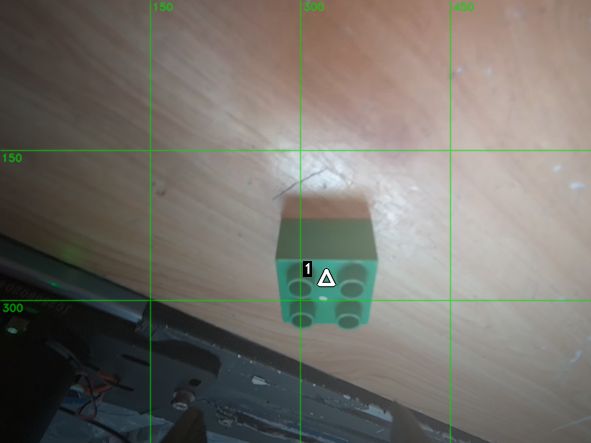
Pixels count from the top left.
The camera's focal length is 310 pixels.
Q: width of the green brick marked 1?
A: 3.0 centimeters
